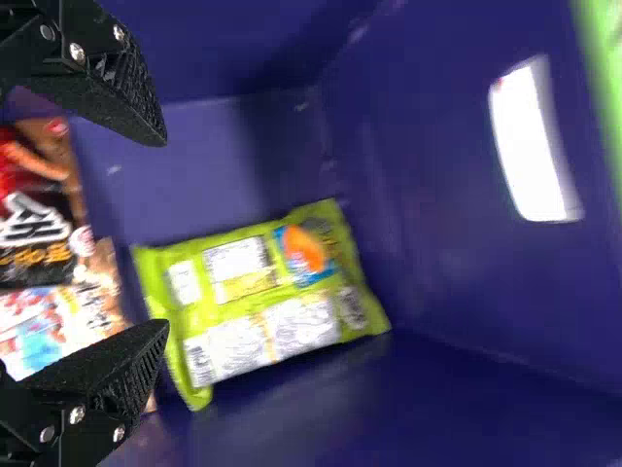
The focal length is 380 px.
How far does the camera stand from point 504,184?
10.77 inches

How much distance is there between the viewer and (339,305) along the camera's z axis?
16.27 inches

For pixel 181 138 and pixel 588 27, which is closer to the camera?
pixel 588 27

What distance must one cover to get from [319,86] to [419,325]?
0.989 feet

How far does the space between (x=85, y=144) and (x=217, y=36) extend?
188 millimetres

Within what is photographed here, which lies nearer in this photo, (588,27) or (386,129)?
(588,27)

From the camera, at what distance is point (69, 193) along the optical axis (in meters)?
0.34

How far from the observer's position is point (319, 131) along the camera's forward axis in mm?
476

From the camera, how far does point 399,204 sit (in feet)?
1.25

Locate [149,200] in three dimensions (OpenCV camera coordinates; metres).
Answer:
(-0.179, -0.033, 0.411)

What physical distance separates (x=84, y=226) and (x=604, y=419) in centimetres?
41.1

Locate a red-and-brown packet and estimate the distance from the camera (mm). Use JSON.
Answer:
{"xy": [40, 204], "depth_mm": 327}

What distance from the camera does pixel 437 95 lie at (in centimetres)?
30.7

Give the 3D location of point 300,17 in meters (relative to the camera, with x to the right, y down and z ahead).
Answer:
(-0.012, -0.181, 0.323)

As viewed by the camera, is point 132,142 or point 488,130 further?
point 132,142

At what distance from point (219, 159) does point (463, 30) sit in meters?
0.28

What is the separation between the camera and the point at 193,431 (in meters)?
0.32

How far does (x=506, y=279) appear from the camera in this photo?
28.9cm
